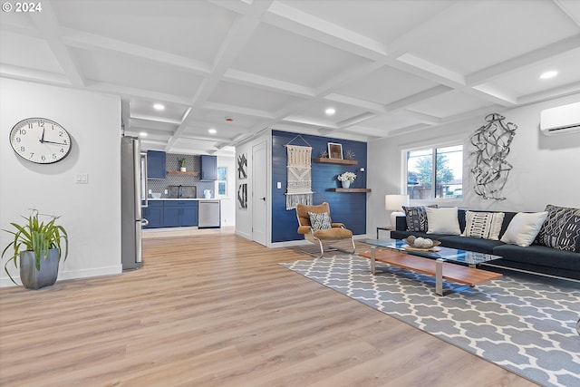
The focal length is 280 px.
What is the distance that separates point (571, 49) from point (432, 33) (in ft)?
4.61

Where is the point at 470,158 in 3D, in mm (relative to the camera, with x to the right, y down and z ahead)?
(3135, -613, 4824)

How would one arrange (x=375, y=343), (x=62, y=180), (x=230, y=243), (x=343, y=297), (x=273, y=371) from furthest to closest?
1. (x=230, y=243)
2. (x=62, y=180)
3. (x=343, y=297)
4. (x=375, y=343)
5. (x=273, y=371)

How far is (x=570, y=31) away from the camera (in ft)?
7.89

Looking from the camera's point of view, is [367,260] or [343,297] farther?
[367,260]

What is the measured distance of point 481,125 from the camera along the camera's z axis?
4645mm

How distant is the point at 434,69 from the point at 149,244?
5.99 meters

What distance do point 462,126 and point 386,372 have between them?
4.71 meters

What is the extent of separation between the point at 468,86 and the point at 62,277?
5415mm

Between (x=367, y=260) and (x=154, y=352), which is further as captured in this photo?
(x=367, y=260)

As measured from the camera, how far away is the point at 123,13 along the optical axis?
216 centimetres

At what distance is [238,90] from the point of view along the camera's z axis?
3.78 meters

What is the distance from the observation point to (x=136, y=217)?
3967 millimetres

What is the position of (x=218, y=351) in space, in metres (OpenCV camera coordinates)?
(-0.47, 1.04, 1.83)

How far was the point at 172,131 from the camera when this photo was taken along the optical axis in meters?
6.08

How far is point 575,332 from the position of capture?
2068mm

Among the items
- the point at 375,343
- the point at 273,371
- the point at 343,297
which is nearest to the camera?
the point at 273,371

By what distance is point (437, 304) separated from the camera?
2604 mm

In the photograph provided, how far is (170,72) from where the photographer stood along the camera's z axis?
10.6ft

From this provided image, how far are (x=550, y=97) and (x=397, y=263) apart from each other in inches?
125

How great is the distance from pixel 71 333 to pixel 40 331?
0.87 feet

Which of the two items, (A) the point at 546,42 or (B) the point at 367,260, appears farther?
(B) the point at 367,260

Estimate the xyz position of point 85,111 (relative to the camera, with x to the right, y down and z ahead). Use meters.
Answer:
(-2.55, -1.02, 3.47)
